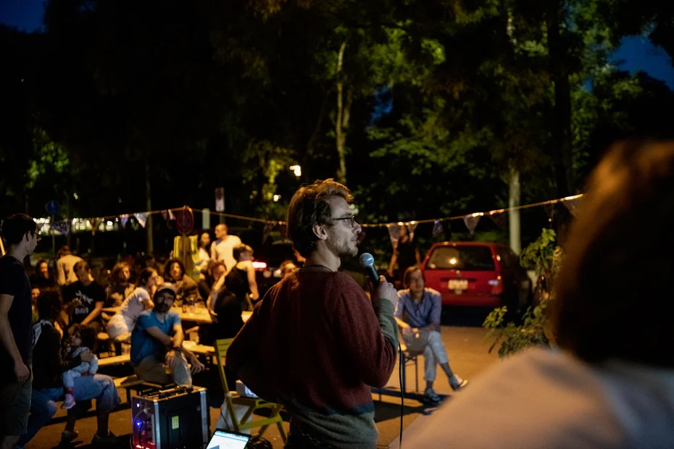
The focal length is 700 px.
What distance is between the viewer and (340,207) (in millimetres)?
2717

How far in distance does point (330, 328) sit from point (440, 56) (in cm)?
1896

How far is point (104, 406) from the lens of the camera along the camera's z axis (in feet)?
22.3

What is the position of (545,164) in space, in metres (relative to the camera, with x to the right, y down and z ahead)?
(4.51, -1.31, 15.18)

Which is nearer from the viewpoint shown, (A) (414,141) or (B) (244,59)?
(B) (244,59)

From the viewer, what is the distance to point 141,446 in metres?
5.89

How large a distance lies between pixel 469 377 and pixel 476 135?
807 cm

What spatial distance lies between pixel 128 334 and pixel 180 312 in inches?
56.6

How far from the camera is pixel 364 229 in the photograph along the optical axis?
1817cm

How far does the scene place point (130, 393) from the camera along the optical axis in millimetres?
8406

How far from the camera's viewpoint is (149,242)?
85.1 ft

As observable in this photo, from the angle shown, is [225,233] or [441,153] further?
[441,153]

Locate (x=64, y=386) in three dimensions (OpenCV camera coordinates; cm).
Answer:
(-251, 149, 645)

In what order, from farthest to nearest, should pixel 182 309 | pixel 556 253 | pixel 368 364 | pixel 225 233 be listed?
pixel 225 233 > pixel 182 309 > pixel 556 253 > pixel 368 364

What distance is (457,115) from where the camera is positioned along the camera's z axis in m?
15.9

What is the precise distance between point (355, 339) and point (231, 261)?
454 inches

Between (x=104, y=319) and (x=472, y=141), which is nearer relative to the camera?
(x=104, y=319)

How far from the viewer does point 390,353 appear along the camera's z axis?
244 cm

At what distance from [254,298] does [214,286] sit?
27.2 inches

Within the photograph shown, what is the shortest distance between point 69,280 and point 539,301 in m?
8.26

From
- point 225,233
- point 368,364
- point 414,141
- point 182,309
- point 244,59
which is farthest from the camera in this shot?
point 414,141

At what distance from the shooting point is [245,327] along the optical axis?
2789mm

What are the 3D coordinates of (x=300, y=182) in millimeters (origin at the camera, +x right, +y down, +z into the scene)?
(-1448, -1649, 27781)
